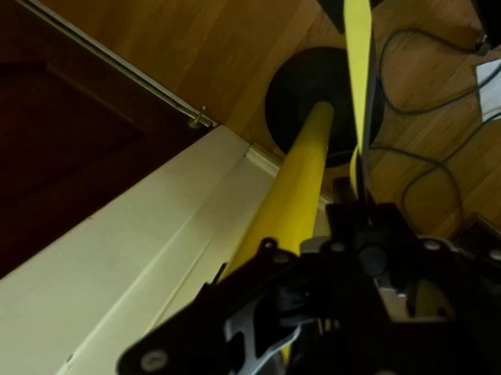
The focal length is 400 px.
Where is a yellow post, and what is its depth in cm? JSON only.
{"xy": [285, 217], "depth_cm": 35.1}
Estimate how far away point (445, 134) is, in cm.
117.0
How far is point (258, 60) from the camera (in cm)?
116.0
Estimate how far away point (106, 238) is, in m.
0.602
